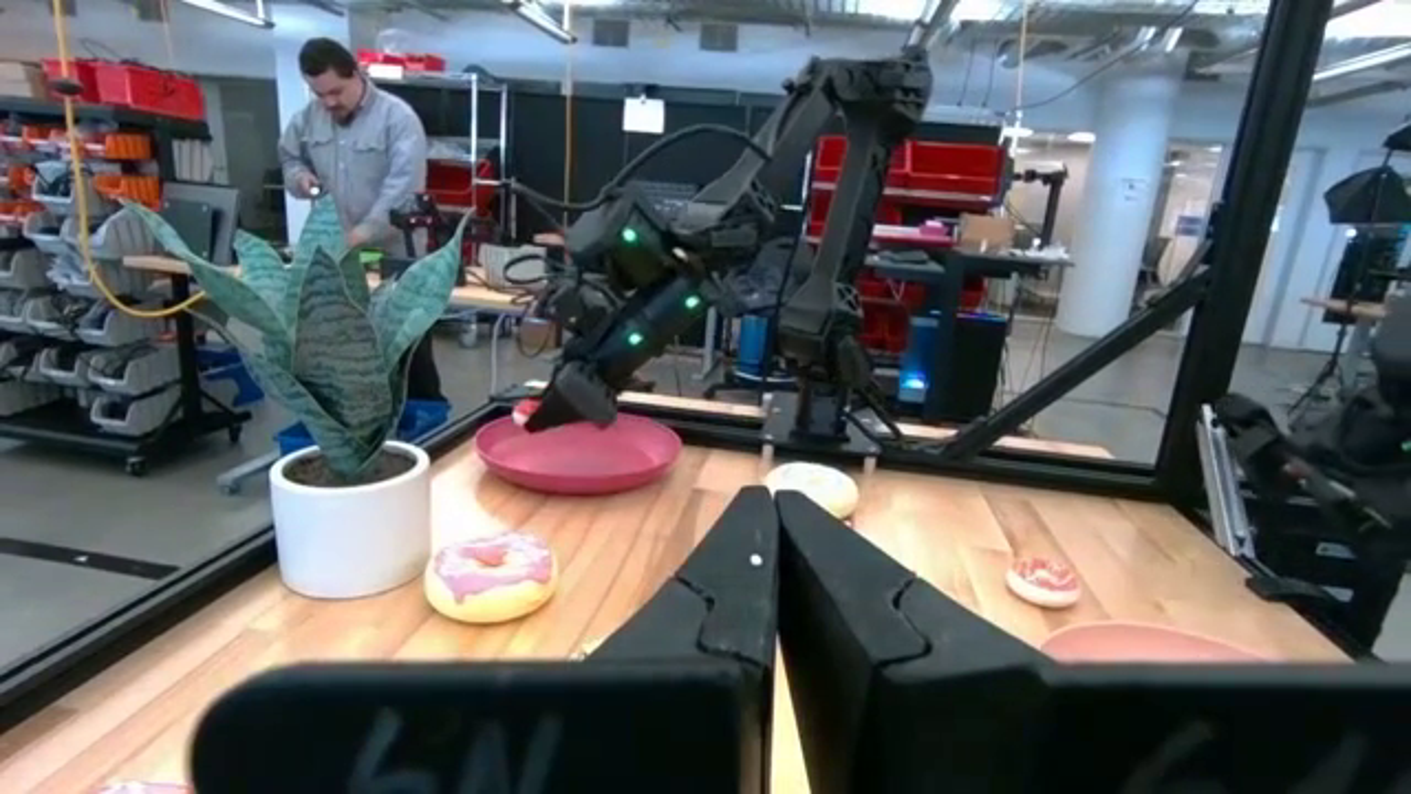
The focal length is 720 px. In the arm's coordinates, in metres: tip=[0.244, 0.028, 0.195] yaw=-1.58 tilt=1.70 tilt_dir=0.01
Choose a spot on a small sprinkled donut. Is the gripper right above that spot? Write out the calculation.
Small sprinkled donut: at (492, 574)
Where the gripper would land: below the image
Gap right in the image ≈ -0.129 m
Gap up in the image ≈ 0.304 m
Image right, in the arm's axes = (cos(yaw), sin(yaw)) = (cos(-1.58), sin(-1.58)) = (-0.009, -1.000)
Image up, in the arm's axes = (-sin(yaw), cos(yaw)) = (1.000, -0.009)
Move = gap right × image right + gap up × image up = -0.129 × (-0.009, -1.000) + 0.304 × (1.000, -0.009) = (0.305, 0.126) m
Goal = tip + move = (0.244, 0.028) + (0.305, 0.126) = (0.549, 0.154) m
Length of the move = √(0.305² + 0.126²) = 0.330 m
Lined up (within 0.02 m)? 0.330 ≥ 0.02, so no
